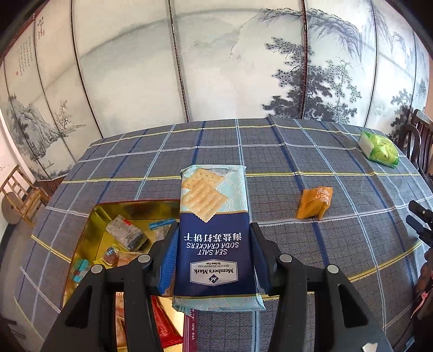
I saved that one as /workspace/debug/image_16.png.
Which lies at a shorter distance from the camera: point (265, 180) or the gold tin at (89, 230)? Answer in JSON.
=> {"result": "gold tin at (89, 230)"}
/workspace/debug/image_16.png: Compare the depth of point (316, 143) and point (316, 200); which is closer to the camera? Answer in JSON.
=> {"result": "point (316, 200)"}
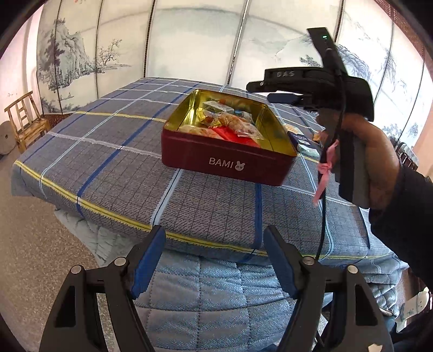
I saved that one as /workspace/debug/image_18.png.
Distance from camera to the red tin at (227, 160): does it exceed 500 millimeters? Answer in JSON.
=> {"result": false}
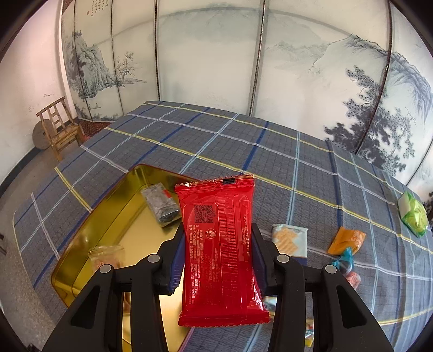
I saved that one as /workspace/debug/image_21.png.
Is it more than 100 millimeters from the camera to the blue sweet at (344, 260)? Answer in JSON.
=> {"result": true}
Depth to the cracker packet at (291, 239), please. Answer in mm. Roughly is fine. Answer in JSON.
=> {"result_mm": 207}
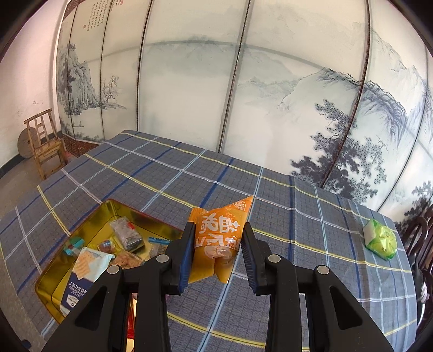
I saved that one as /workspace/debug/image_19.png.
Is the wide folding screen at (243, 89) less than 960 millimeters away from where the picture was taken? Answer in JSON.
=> {"result": true}
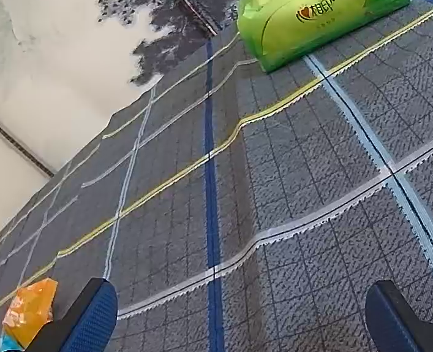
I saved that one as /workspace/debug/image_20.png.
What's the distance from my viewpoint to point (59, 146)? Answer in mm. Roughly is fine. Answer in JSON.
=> {"result_mm": 790}
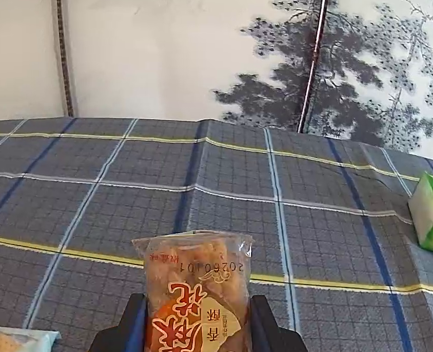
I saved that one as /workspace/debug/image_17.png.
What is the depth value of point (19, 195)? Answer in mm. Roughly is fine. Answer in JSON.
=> {"result_mm": 318}
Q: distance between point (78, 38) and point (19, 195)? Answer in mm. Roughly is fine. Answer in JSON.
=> {"result_mm": 386}
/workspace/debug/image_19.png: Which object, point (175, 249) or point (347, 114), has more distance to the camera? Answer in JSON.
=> {"result": "point (347, 114)"}
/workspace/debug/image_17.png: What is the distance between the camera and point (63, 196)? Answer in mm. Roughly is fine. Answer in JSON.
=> {"result_mm": 323}
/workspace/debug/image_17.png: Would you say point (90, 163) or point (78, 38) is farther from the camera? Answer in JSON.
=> {"result": "point (78, 38)"}
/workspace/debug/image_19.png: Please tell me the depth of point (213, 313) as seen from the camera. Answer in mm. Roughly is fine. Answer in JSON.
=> {"result_mm": 188}
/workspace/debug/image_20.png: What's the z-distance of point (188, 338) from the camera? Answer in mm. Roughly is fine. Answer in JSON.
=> {"result_mm": 173}
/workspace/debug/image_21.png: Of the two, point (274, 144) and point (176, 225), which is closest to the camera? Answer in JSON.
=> {"result": "point (176, 225)"}
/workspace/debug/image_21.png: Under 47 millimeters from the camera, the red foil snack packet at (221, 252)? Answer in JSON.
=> {"result": false}
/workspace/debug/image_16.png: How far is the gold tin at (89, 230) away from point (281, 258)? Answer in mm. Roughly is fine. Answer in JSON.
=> {"result_mm": 274}
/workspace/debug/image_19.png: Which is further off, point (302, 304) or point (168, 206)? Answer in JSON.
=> {"result": "point (168, 206)"}
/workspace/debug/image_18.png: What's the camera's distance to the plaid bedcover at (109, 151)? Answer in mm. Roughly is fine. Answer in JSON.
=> {"result_mm": 212}
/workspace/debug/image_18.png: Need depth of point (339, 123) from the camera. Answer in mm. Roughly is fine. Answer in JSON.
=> {"result_mm": 127}
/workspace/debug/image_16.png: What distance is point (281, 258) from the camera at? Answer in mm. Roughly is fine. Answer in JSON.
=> {"result_mm": 73}
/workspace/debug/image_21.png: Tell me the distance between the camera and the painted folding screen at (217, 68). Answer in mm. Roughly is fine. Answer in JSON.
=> {"result_mm": 572}
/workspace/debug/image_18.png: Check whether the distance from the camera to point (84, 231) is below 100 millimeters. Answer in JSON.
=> {"result": false}
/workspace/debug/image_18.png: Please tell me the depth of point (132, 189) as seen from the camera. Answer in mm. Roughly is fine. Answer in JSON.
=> {"result_mm": 174}
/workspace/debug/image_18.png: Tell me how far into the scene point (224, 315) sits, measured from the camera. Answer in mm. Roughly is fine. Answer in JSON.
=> {"result_mm": 124}
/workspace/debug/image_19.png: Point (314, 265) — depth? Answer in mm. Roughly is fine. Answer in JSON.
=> {"result_mm": 271}
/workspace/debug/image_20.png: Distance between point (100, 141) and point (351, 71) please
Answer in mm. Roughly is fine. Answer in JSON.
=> {"result_mm": 412}
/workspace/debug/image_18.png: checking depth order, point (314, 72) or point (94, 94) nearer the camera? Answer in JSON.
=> {"result": "point (314, 72)"}
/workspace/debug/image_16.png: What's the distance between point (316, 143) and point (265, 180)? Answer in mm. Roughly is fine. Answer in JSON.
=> {"result_mm": 222}
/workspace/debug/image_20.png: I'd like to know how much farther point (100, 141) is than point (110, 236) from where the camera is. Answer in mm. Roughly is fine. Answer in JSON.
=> {"result_mm": 236}
